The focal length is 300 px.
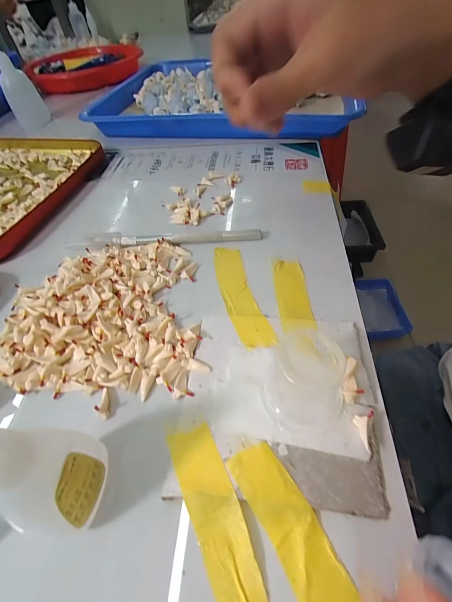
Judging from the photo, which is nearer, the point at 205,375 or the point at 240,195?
the point at 205,375

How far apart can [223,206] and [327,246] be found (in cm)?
9.7

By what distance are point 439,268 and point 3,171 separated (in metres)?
1.292

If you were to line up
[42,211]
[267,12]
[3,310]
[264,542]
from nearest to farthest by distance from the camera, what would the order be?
[264,542] → [267,12] → [3,310] → [42,211]

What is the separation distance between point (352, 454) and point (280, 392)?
0.126ft

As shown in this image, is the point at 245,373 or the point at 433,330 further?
the point at 433,330

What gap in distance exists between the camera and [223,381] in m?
0.153

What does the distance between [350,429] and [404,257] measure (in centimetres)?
119.1

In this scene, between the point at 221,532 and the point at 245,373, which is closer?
the point at 221,532

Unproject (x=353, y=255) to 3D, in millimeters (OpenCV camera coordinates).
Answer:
(490, -176, 1122)

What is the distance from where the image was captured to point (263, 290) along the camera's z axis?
196mm

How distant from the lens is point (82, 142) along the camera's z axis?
0.342 meters

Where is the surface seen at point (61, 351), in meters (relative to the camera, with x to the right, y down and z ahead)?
(-0.096, 0.029, 0.176)

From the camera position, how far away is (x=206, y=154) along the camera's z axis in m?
0.329

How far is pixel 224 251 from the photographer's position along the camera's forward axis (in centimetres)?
22.4

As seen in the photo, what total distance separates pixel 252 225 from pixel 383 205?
1.277 meters

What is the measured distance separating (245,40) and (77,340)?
194 millimetres

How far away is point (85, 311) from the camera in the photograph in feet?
0.605

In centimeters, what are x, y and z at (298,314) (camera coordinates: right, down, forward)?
(4.4, 0.8, 17.9)

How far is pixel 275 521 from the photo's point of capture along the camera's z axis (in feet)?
0.382

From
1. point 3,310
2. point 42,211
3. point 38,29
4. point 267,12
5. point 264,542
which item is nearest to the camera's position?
point 264,542

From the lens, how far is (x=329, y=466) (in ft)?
0.411

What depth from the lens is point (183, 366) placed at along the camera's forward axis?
0.532 ft
